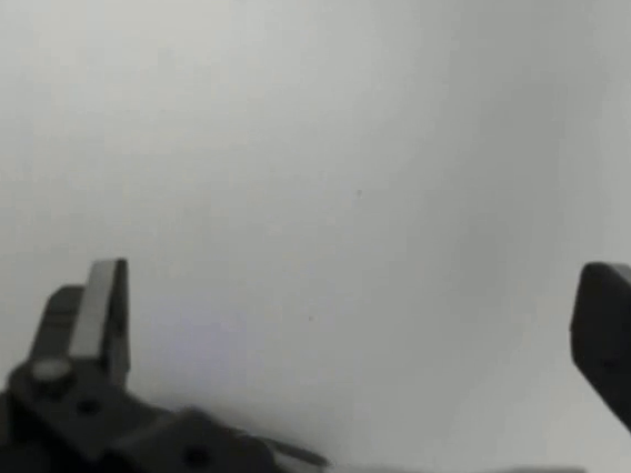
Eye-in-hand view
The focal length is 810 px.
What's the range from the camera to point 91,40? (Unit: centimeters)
Roughly 33.5 centimeters from the viewpoint.
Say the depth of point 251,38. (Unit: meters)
I'd say 0.345 meters.
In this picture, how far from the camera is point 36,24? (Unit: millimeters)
It's roughly 329 millimeters from the lens.
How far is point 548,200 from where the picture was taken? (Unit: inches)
Somewhere near 15.4 inches.
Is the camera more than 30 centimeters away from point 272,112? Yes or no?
Yes
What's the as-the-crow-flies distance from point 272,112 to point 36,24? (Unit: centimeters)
It's about 10.8 centimeters.
